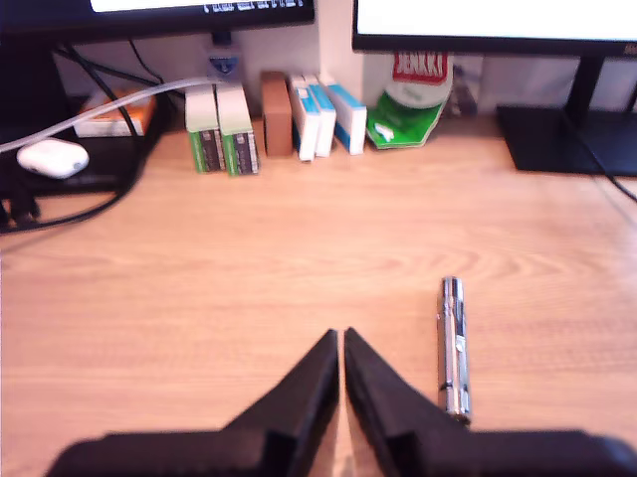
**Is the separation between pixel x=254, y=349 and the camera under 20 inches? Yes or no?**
Yes.

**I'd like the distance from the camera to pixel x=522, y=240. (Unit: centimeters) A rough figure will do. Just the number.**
38

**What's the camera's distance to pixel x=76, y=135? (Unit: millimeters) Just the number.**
499

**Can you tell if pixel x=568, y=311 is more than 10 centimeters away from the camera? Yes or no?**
Yes.

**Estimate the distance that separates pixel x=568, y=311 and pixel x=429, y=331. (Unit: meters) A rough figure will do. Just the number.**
0.10

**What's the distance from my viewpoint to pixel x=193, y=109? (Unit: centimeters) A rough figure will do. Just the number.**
48

